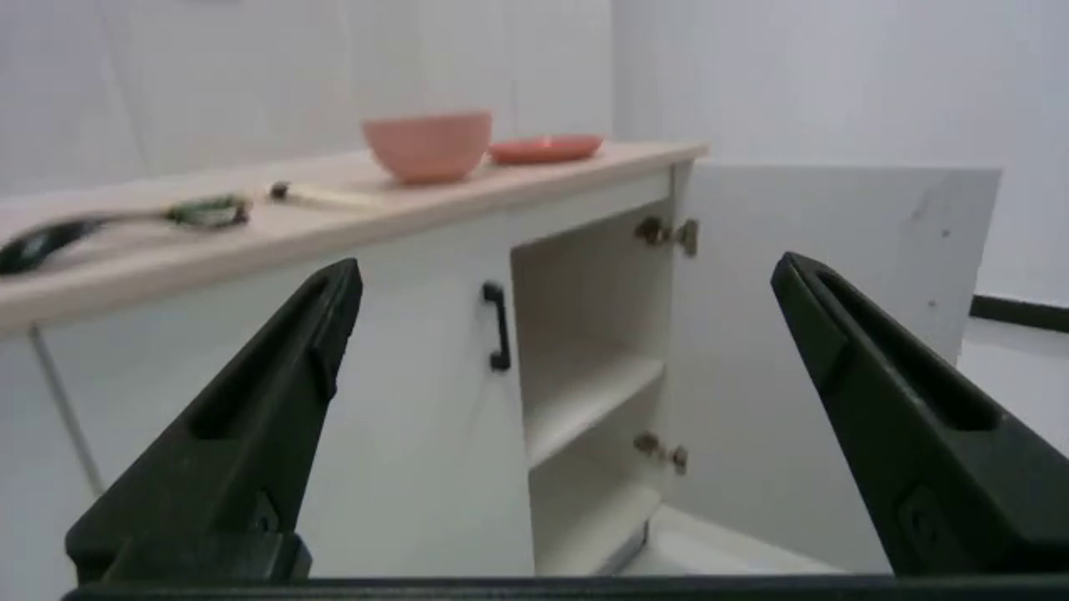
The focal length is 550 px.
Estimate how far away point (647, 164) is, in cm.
74.2
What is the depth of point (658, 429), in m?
1.014
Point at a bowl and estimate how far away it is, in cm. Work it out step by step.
Pixel: (428, 149)
Edge pixels: (373, 154), (488, 144)
Size in the image = sqrt((488 - 373)**2 + (154 - 144)**2) = 115 px
True size ~ 12.6 cm
Depth = focal length * true size / size in the image = 550 * 12.6 / 115 = 60.3 cm
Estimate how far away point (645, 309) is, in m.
0.955
